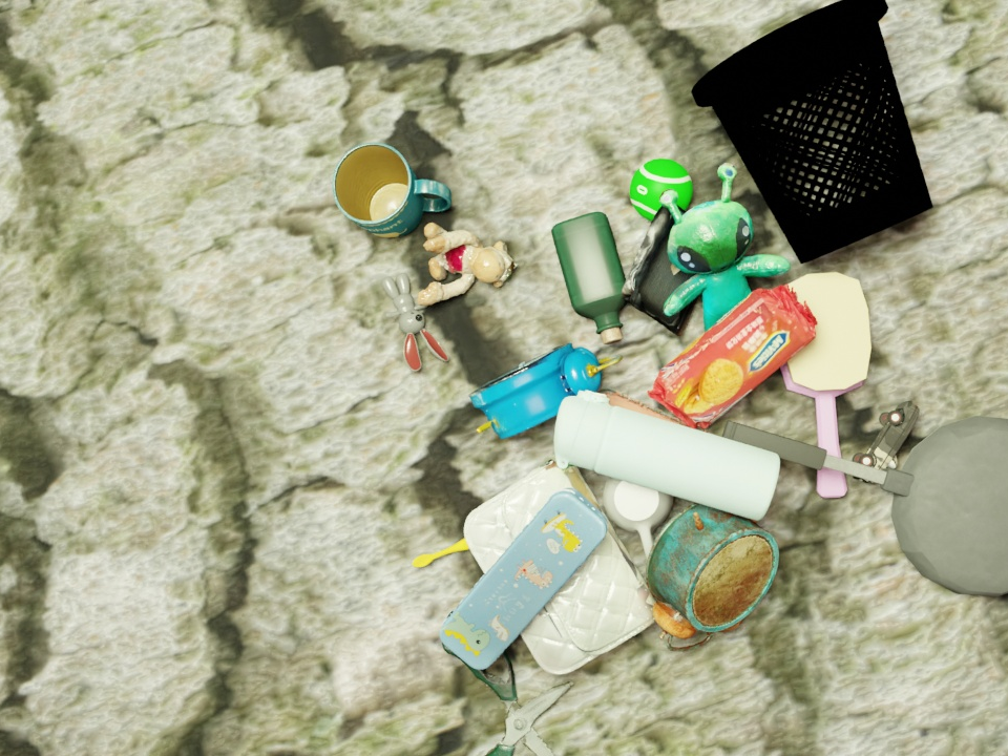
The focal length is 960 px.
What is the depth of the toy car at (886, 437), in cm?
96.1
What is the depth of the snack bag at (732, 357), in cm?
94.8
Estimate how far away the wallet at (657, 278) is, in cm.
98.7
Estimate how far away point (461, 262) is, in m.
0.986
